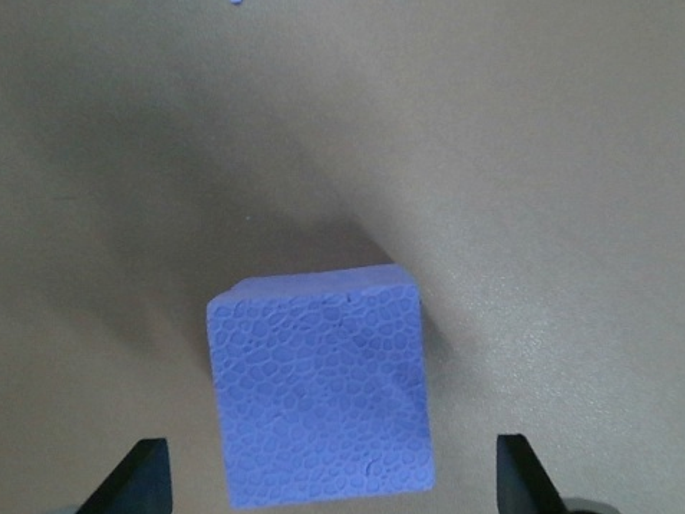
* **the surface at <478, 194> camera distance:** 8.3 inches
* **depth at the purple block at pixel <322, 385>:** 6.2 inches
* **the surface at <2, 91> distance from viewpoint:** 8.3 inches
* **the surface at <269, 50> distance to camera:** 8.2 inches
* **camera depth of the surface at <573, 422>:** 8.5 inches
